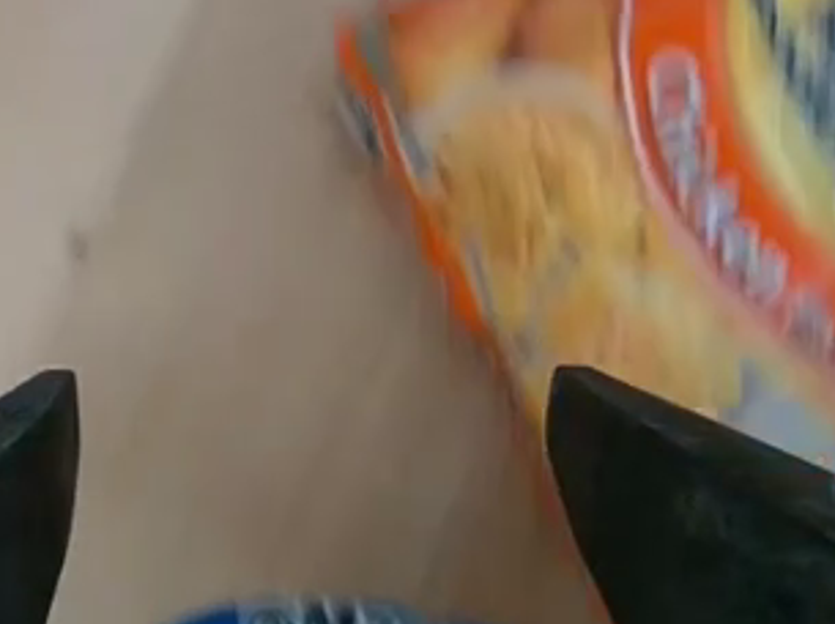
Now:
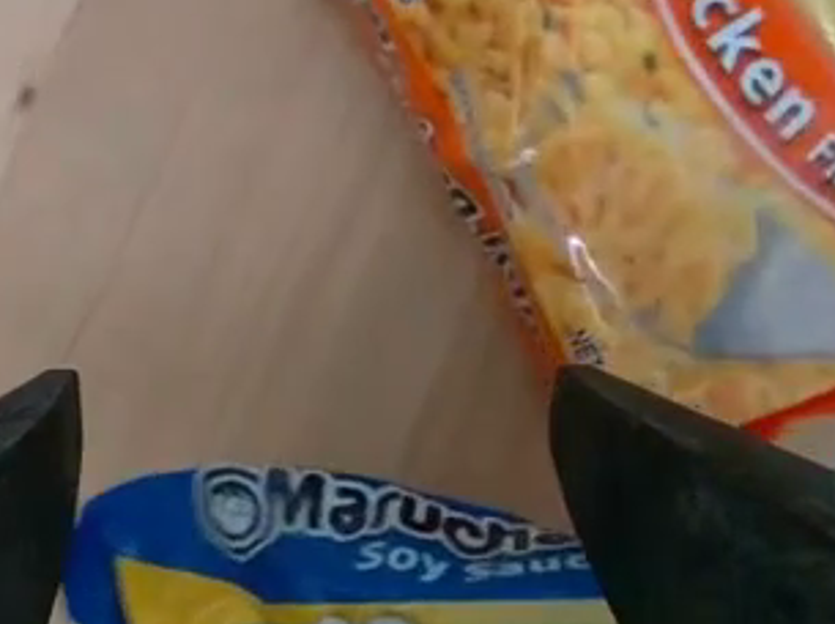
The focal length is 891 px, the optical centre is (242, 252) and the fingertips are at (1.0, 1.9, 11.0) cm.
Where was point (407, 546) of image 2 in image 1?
out of view
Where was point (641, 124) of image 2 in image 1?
[634, 287]
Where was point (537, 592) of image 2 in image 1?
out of view
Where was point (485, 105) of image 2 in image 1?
[495, 272]
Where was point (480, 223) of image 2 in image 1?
[492, 372]
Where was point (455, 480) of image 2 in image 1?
[472, 602]
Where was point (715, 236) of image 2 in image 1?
[705, 383]
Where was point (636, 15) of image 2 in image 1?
[627, 194]
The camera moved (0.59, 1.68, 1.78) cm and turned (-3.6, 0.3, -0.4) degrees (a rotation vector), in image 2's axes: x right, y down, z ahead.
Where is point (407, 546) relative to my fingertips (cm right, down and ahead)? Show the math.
Match in image 1: out of view, so can't triangulate
Depth by eye ≈ 12.2 cm
Right of the camera = (x - centre x) × depth / focal length = (407 - 242) × 12.2 / 891 = 2.3 cm
Down from the camera = (y - centre y) × depth / focal length = (546 - 252) × 12.2 / 891 = 4.0 cm
Offset = (right, down, depth) - fingertips = (2.3, 4.0, 12.2) - (1.0, 1.9, 11.0) = (1.3, 2.1, 1.2) cm
Between the fingers? no
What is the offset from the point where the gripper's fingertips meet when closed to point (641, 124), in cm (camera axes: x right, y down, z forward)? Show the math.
Match in image 1: (634, 287)
Lens distortion: small
Without the rotation = (634, 287) rotated by (3.6, -0.3, 0.4) degrees = (628, 234)
Parallax in y = 234 - 124 = 110 px
Pixels from centre = 234 - 252 = -18 px
Depth = (focal length × move down - pixels from centre × move ahead) / parallax = (891 × 1.68 - (-18) × 1.78) / 110 = (1496.88 - (-32.04)) / 110 = 1528.92 / 110 = 13.9 cm
Right of the camera = (x - centre x) × depth / focal length = (641 - 242) × 13.9 / 891 = 6.2 cm
Down from the camera = (y - centre y) × depth / focal length = (124 - 252) × 13.9 / 891 = -2.0 cm
Offset = (right, down, depth) - fingertips = (6.2, -2.0, 13.9) - (1.0, 1.9, 11.0) = (5.2, -3.9, 2.9) cm
Between the fingers? no
